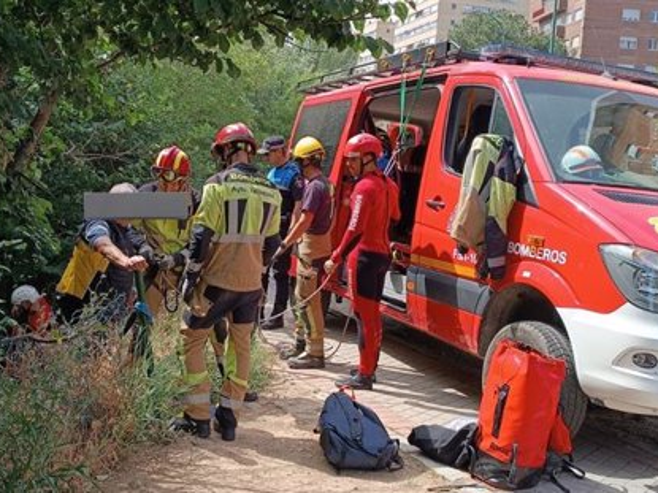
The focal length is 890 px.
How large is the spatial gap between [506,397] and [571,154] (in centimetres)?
171

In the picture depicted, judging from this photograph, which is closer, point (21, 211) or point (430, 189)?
point (21, 211)

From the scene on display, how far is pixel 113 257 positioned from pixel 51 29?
1.97 metres

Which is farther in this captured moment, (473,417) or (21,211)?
(473,417)

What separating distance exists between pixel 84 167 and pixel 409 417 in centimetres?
405

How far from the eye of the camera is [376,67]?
8.03 meters

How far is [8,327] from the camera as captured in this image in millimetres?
5304

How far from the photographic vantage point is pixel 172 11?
133 inches

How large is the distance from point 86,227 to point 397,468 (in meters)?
2.29

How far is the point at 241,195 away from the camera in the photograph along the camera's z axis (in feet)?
16.0

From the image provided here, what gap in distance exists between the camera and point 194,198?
627 centimetres

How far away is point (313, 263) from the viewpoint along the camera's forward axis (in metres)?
7.27

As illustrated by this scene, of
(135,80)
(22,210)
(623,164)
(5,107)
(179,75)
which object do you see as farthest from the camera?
(179,75)

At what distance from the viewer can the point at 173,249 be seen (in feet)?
18.9

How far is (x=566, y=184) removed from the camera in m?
5.29

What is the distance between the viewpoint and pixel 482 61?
6.64 metres

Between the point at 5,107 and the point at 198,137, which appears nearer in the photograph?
the point at 5,107

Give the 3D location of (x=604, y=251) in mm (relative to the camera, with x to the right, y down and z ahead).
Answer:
(1444, 25, 4774)

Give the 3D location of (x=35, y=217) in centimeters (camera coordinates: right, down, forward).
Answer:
(-129, -13, 385)

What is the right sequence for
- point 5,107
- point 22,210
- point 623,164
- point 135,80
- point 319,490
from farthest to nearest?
point 135,80 > point 623,164 > point 319,490 > point 22,210 > point 5,107

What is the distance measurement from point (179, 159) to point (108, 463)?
2.05 metres

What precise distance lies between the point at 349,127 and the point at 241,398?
365 cm

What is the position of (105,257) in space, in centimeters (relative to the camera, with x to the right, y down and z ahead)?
(-135, 7, 531)
